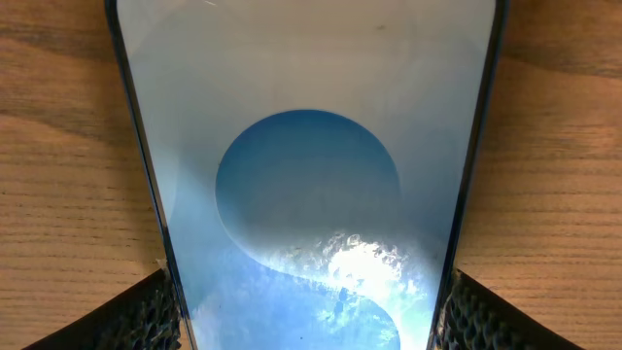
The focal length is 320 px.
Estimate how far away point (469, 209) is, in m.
0.086
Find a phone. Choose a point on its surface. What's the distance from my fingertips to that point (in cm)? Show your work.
Where the fingertips would meet: at (310, 287), depth ≈ 9.5 cm
Phone: at (307, 101), depth ≈ 6.6 cm
Ahead = object depth - fingertip depth = 6.6 - 9.5 = -2.9 cm
Right of the fingertips ≈ 0.0 cm
Down from the fingertips ≈ -4.9 cm
Distance = sqrt(ahead^2 + right^2 + down^2) = sqrt((-2.9)^2 + 0.0^2 + (-4.9)^2) = 5.7 cm
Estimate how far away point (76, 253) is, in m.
0.091
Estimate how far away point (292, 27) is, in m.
0.061
